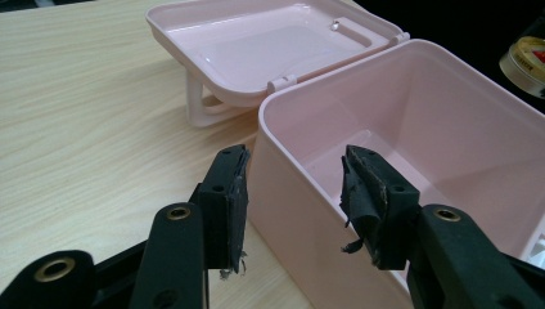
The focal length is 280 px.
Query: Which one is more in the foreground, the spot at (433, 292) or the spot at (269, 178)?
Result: the spot at (433, 292)
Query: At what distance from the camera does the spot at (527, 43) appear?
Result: 282 millimeters
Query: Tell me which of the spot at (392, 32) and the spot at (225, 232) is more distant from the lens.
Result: the spot at (392, 32)
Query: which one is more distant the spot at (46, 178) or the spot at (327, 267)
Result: the spot at (46, 178)
